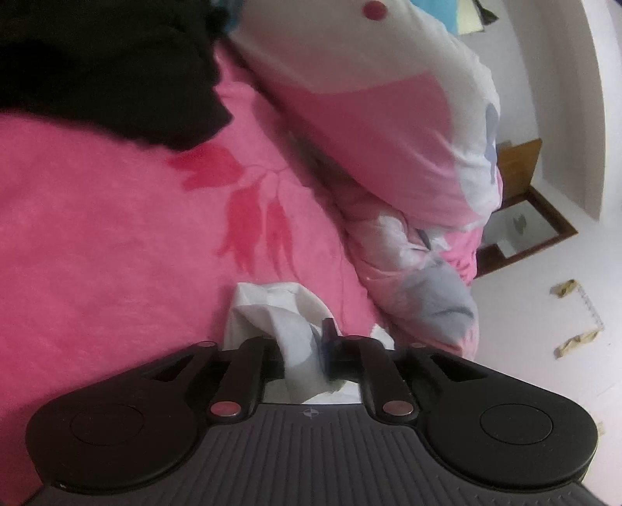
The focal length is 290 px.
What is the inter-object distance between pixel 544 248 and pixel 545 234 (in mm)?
308

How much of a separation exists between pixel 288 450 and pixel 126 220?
88 millimetres

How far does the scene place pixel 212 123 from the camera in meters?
0.134

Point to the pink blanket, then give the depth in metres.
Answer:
[97, 234], 0.074 metres

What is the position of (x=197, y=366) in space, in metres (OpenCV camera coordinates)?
(-0.034, 0.032, 0.078)

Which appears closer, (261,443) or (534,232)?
(261,443)

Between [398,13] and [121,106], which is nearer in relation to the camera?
[121,106]

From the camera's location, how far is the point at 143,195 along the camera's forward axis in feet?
0.327

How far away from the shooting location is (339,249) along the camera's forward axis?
13.63 inches

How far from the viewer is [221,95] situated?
0.182 m

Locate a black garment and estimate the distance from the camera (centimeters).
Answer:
(97,58), 5.6 centimeters

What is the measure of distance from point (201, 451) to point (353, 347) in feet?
0.221

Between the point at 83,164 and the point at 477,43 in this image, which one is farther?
the point at 477,43

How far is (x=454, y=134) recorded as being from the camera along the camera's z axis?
0.861ft

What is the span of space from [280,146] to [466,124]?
19.5 centimetres

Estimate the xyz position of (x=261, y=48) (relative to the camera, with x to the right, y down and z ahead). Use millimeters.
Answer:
(-48, -202, 230)

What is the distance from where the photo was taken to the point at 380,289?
1.295ft

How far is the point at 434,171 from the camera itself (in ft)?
1.002

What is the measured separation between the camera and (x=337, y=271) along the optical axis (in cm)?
31.3
